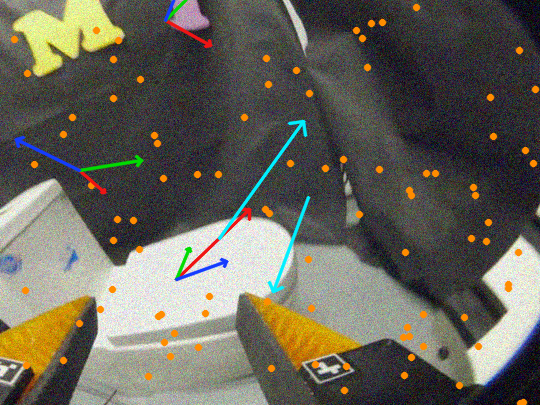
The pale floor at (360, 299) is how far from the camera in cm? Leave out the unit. 89.4
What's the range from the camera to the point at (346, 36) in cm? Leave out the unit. 65.9
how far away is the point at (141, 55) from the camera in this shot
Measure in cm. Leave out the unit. 82.6
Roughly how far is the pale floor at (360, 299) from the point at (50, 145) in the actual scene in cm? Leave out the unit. 136.4
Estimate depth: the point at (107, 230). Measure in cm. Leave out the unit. 112.3
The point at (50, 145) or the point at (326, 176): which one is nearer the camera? point at (50, 145)
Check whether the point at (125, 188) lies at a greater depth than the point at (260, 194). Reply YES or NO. NO
